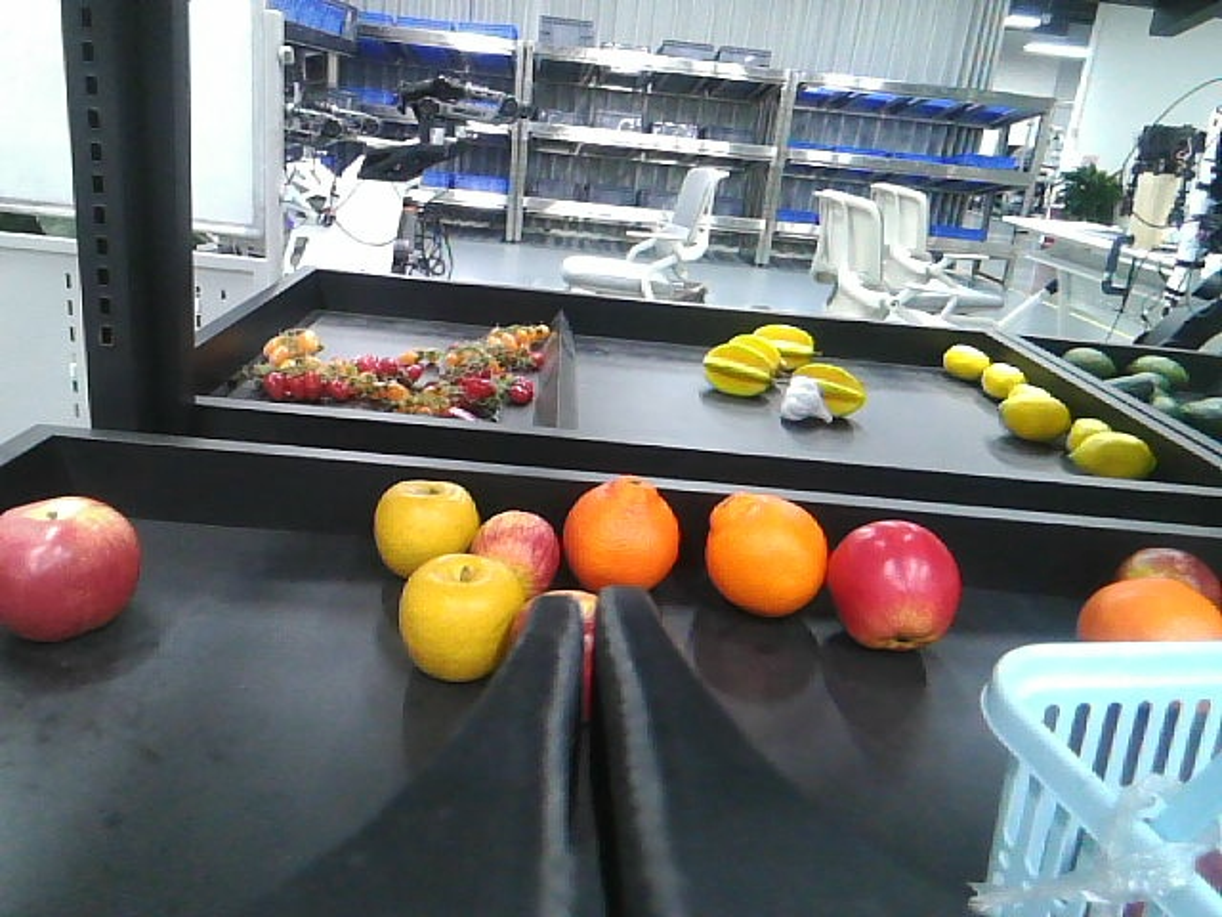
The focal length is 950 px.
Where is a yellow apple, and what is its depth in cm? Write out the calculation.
Location: (426, 520)
Edge pixels: (376, 541), (470, 499)
Size in the image = sqrt((470 - 376)**2 + (541 - 499)**2) = 103 px
Real size ~ 7.6 cm
Distance = focal length * real size / size in the image = 950 * 7.6 / 103 = 70.1 cm
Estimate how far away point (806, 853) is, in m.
0.07
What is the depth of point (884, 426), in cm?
121.7
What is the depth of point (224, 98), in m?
1.31
